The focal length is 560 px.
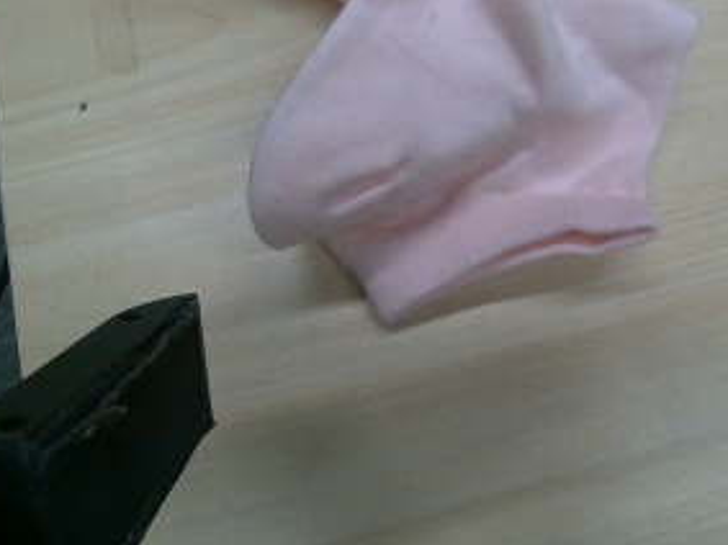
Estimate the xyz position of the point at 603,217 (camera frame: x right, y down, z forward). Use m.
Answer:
(0.057, -0.013, 0.127)

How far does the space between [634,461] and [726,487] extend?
22 millimetres

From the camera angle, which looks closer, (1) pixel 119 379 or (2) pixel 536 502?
(1) pixel 119 379

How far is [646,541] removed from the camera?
0.378 feet

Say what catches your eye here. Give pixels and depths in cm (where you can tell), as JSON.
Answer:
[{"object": "pink sock", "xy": [472, 137]}, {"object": "desk", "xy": [605, 466], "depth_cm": 11.9}]

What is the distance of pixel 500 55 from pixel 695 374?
0.282ft

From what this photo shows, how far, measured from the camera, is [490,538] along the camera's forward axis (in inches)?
4.66

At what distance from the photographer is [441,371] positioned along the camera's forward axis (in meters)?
0.13

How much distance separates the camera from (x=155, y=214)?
141mm

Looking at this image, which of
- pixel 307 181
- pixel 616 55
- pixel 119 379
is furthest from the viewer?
pixel 616 55

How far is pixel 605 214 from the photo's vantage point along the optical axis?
0.13m

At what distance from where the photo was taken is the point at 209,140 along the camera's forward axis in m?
0.14

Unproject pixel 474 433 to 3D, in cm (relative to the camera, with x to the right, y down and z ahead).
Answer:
(2.5, 3.6, 12.3)

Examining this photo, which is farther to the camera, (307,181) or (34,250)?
(34,250)

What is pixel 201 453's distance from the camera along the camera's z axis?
0.13 metres

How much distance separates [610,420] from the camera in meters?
0.12

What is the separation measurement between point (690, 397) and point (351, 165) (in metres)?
0.09

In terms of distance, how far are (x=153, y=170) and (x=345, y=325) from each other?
61 mm
